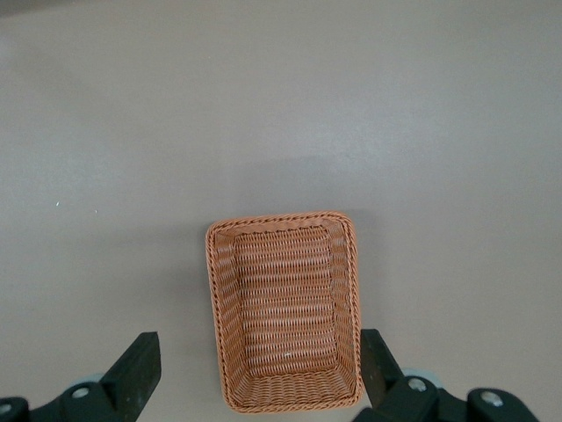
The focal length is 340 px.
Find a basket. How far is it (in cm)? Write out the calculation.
Location: (284, 270)
Endpoints: (214, 318), (358, 307)
Size in the image = sqrt((358 - 214)^2 + (318 - 307)^2) = 144 px
True size: about 24.0 cm
Depth = focal length * true size / size in the image = 340 * 24.0 / 144 = 56.7 cm
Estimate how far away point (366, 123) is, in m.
0.58
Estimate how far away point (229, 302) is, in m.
0.60
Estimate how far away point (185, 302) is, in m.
0.63
